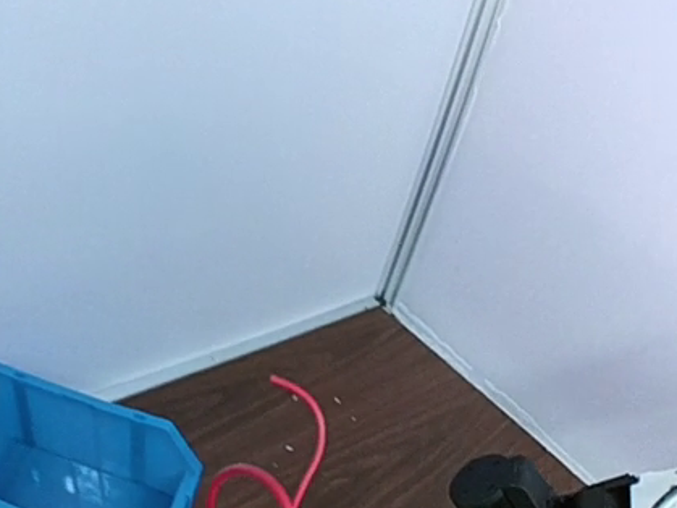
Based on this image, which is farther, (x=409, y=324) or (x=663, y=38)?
(x=409, y=324)

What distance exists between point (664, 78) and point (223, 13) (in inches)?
20.78

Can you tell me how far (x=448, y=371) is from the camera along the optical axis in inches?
32.48

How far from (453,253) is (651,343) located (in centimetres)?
35.1

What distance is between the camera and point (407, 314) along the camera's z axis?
96.4 centimetres

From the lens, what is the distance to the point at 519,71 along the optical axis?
0.732m

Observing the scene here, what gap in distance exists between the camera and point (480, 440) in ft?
2.344

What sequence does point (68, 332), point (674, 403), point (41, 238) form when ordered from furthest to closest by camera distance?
1. point (674, 403)
2. point (68, 332)
3. point (41, 238)

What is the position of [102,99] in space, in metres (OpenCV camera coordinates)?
(-0.213, -0.144, 0.453)

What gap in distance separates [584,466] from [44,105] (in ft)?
2.789

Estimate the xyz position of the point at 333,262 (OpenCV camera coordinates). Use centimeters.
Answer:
(-0.8, 1.4, 83.9)

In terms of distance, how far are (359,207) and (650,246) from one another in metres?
0.419

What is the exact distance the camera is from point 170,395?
647 millimetres

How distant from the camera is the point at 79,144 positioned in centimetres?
46.0

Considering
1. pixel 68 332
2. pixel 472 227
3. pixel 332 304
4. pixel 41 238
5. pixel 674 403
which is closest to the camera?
pixel 41 238

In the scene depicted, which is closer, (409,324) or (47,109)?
(47,109)

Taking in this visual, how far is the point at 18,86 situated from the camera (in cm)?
38.9

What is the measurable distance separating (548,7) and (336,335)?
0.582 m

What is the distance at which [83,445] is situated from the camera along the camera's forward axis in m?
0.502

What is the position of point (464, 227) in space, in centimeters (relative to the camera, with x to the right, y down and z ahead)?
(20.1, -4.4, 85.4)

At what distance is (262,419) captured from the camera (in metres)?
0.654

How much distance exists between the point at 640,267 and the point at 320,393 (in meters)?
0.467
